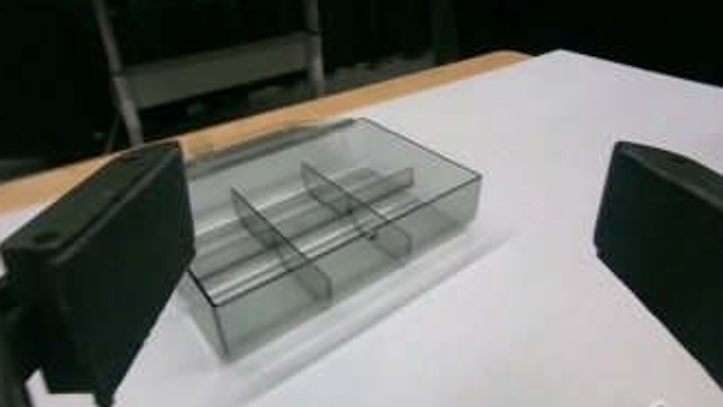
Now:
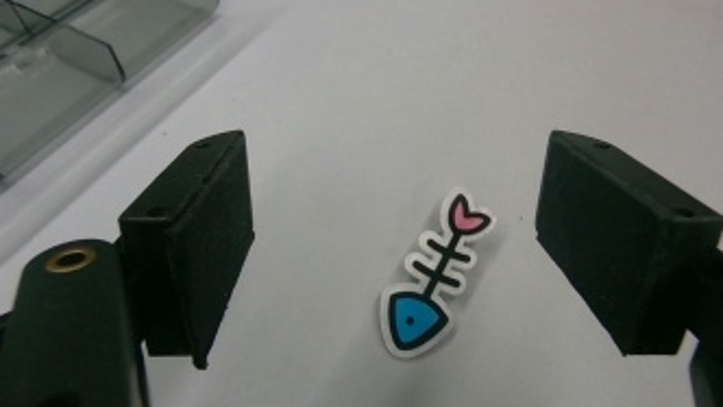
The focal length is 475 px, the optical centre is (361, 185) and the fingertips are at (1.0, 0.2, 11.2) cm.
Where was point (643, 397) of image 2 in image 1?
out of view
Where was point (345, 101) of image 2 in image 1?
[562, 310]
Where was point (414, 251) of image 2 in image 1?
out of view
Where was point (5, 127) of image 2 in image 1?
[329, 271]
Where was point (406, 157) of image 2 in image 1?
[613, 365]
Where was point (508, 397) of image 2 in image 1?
out of view
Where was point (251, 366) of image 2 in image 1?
out of view
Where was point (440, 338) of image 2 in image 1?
out of view
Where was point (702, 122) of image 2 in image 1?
out of view
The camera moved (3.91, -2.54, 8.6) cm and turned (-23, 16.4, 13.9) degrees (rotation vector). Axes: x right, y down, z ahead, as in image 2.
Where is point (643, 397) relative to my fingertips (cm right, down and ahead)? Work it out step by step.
Same point in image 1: out of view, so can't triangulate
Depth by eye ≈ 12.9 cm
Right of the camera = (x - centre x) × depth / focal length = (643 - 361) × 12.9 / 475 = 7.7 cm
Down from the camera = (y - centre y) × depth / focal length = (397 - 185) × 12.9 / 475 = 5.8 cm
From the fingertips = (right, down, depth) - fingertips = (7.7, 5.8, 12.9) - (1.0, 0.2, 11.2) = (6.7, 5.6, 1.7) cm
Would closing now pinch that exact spot? no
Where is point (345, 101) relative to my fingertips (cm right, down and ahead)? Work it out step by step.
Same point in image 1: (562, 310)
Lens distortion: small
Without the rotation = (562, 310) rotated by (23, -16.4, -13.9) degrees = (414, 83)
Disparity in x = 414 - 345 = 69 px
Pixels from centre = 414 - 361 = 53 px
Depth = (focal length × move right - pixels from centre × move ahead) / disparity = (475 × 3.91 - 53 × 8.6) / 69 = (1857.25 - 455.8) / 69 = 1401.45 / 69 = 20.3 cm
Right of the camera = (x - centre x) × depth / focal length = (345 - 361) × 20.3 / 475 = -0.7 cm
Down from the camera = (y - centre y) × depth / focal length = (101 - 185) × 20.3 / 475 = -3.6 cm
From the fingertips = (right, down, depth) - fingertips = (-0.7, -3.6, 20.3) - (1.0, 0.2, 11.2) = (-1.7, -3.8, 9.1) cm
Would closing now pinch that exact spot? no
